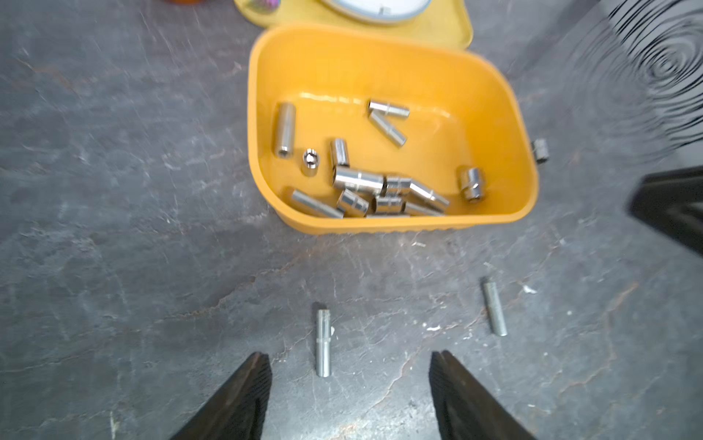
left/right shift for the yellow-orange storage box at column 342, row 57 = Left by 0.6 cm.
gripper approach distance the slim socket = 7.0 cm.
the yellow-orange storage box forward distance from tips along the gripper's pointing direction = 20.4 cm.
the slim socket left-right relation to gripper = Left.
